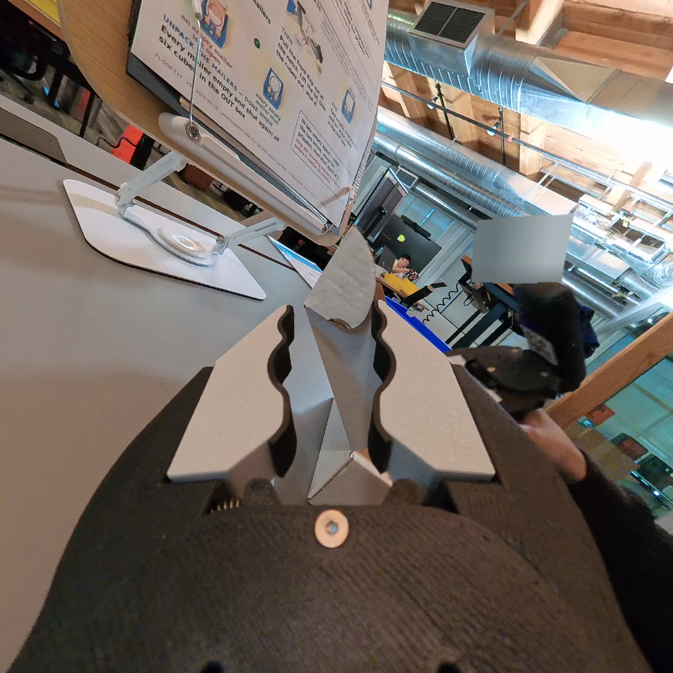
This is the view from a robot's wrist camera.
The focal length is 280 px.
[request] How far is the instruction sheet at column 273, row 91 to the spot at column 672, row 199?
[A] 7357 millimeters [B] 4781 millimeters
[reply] [B] 4781 millimeters
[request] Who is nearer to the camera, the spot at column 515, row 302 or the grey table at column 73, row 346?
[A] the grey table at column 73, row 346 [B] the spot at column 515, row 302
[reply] [A] the grey table at column 73, row 346
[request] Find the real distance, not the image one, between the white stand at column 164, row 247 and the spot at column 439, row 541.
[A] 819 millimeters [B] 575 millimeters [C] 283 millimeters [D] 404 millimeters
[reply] [D] 404 millimeters
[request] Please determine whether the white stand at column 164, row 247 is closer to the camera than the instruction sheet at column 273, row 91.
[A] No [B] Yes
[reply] [A] No
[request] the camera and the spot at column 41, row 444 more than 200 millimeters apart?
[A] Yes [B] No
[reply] [B] No
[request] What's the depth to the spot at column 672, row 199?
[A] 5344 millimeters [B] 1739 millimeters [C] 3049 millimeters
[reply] [C] 3049 millimeters
